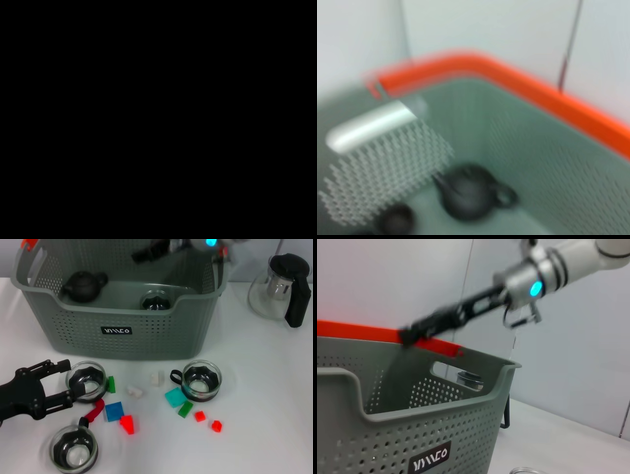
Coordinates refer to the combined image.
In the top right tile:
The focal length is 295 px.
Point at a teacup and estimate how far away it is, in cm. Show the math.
Position in the image: (398, 220)
Endpoints: (375, 219), (414, 219)
Apparent span = 414 - 375 = 39 px
Actual span ~ 5.1 cm
Distance from the camera = focal length * actual span / apparent span = 295 * 5.1 / 39 = 38.6 cm
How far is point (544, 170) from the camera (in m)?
0.356
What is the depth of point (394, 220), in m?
0.395
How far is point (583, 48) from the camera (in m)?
0.299
